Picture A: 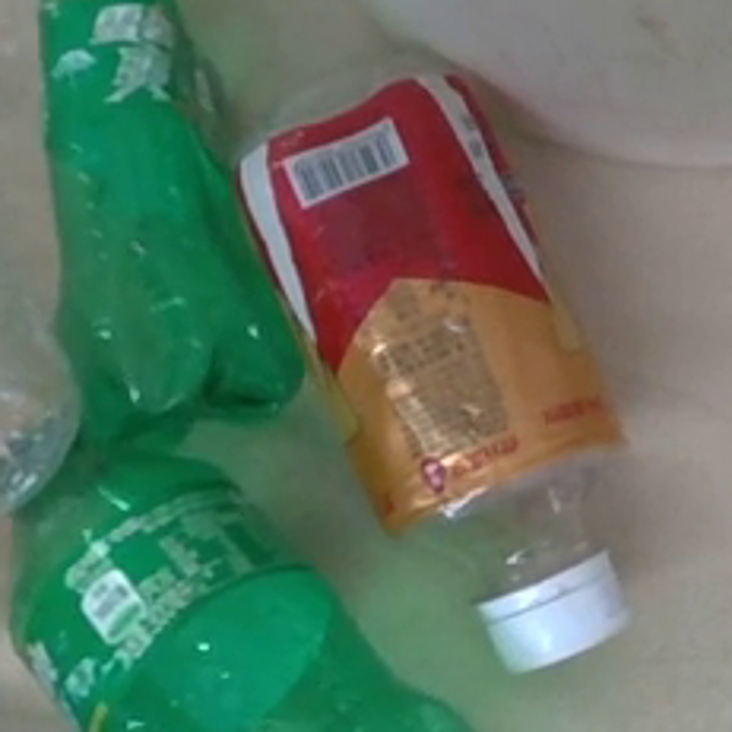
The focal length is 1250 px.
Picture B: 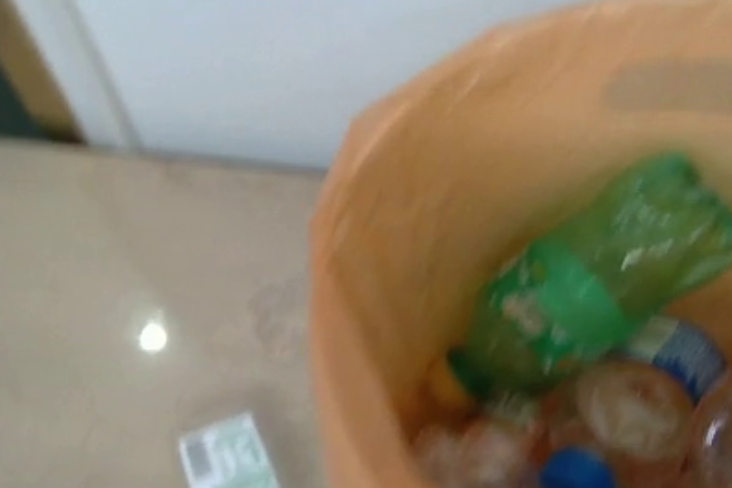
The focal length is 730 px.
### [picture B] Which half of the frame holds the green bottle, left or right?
right

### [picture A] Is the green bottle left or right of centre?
left

